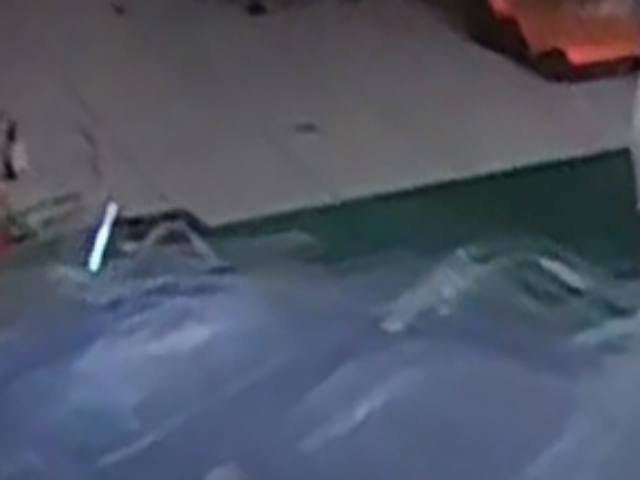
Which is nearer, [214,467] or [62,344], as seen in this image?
[214,467]

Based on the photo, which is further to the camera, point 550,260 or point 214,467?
point 550,260

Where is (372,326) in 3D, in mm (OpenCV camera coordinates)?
(27, 44, 875)

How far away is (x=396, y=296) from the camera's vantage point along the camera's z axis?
90.5 cm

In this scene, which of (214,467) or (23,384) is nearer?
(214,467)

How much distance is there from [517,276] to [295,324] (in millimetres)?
142

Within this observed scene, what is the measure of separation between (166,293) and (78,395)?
90mm

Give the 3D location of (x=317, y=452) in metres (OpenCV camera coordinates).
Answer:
(-0.001, 0.100, 0.817)

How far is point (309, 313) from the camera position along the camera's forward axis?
89.4 cm

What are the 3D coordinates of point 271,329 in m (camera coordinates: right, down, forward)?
(-0.024, 0.045, 0.889)

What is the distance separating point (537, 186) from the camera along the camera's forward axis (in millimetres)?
1258

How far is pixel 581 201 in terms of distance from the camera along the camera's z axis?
1.260 m

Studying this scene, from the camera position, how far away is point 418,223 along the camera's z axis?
3.946 ft

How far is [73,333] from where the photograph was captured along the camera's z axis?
0.909m

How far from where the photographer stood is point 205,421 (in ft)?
2.729

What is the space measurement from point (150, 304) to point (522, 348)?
200 millimetres

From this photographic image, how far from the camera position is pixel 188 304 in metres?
0.929

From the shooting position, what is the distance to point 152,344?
900mm

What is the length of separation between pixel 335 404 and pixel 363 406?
15 millimetres

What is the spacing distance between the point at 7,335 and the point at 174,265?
0.101 meters

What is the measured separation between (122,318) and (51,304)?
0.140 feet
